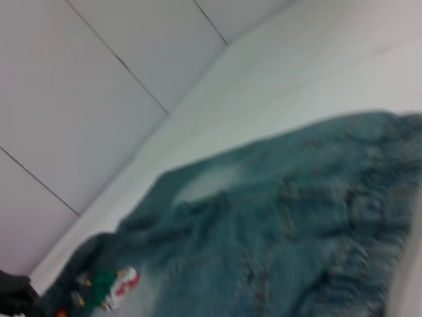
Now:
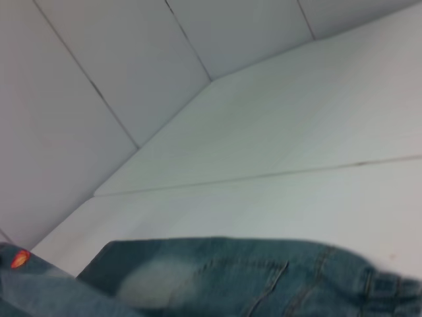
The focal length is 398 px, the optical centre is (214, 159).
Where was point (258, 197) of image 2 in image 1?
[288, 105]
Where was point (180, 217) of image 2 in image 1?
[220, 141]
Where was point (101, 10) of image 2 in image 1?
out of view
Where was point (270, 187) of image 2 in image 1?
[299, 96]
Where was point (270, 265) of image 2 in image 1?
[303, 143]
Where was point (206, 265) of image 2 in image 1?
[247, 161]
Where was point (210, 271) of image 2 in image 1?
[251, 164]
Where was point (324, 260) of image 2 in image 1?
[351, 125]
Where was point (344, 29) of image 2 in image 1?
out of view
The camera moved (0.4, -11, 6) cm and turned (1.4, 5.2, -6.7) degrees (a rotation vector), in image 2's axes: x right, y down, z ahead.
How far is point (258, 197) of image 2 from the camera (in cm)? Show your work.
Same point in image 1: (288, 105)
Lens distortion: small
With the camera's turn undone = (288, 105) rotated by (-1.4, -5.2, 6.7) degrees = (256, 122)
Disparity in y = 122 − 197 = -75 px
Pixels from centre = 122 − 159 = -37 px
Depth = (focal length × move down − pixels from centre × move ahead) / disparity = (398 × (-11) − (-37) × 6) / (-75) = (-4378 − (-222)) / (-75) = -4156 / (-75) = 55.4 cm
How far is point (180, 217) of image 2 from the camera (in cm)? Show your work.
Same point in image 1: (220, 141)
Lens distortion: small
With the camera's turn undone = (220, 141) rotated by (-1.4, -5.2, 6.7) degrees = (185, 149)
Disparity in y = 149 − 217 = -68 px
Pixels from centre = 149 − 159 = -10 px
Depth = (focal length × move down − pixels from centre × move ahead) / disparity = (398 × (-11) − (-10) × 6) / (-68) = (-4378 − (-60)) / (-68) = -4318 / (-68) = 63.5 cm
